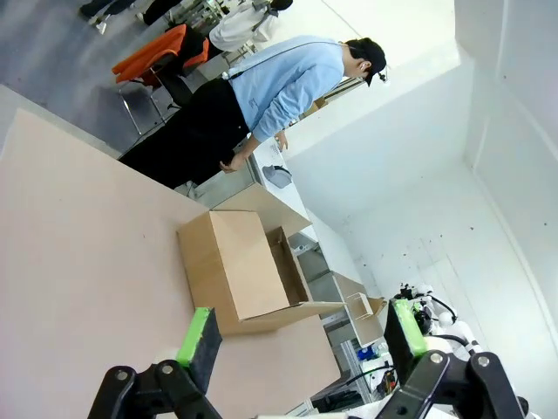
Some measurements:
(1) Give me the depth of point 432,101. Reply in plain English.
Solution: The depth of point 432,101 is 221 cm.
(2) whats closer to the camera the bench located at 78,263 or the box located at 241,271
Reply in plain English.
Solution: Looking at the bench located at 78,263 and the box located at 241,271, the camera sits closer to the bench.
(3) Let me check the distance from the bench located at 78,263 to point 146,39. Reply in plain English.
Solution: The real-world distance between the bench located at 78,263 and point 146,39 is approximately 359 cm.
(4) Estimate the real-world distance between the box located at 241,271 and point 493,342. Reply in plain English.
Solution: The box located at 241,271 and point 493,342 sit about 341 cm from each other.
